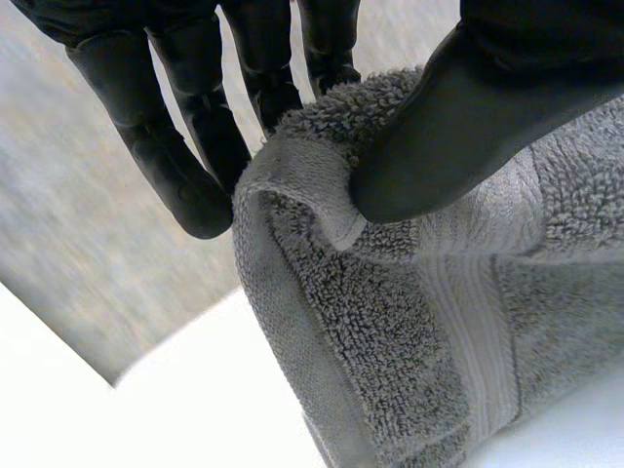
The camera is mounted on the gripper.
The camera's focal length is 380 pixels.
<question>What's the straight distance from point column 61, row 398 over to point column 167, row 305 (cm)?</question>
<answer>20.4</answer>
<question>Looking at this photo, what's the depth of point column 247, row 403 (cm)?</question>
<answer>40.3</answer>
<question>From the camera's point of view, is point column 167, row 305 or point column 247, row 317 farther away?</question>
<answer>point column 167, row 305</answer>
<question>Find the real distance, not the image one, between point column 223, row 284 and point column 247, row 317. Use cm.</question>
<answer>13.9</answer>
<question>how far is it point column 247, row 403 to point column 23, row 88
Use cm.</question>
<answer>54.3</answer>
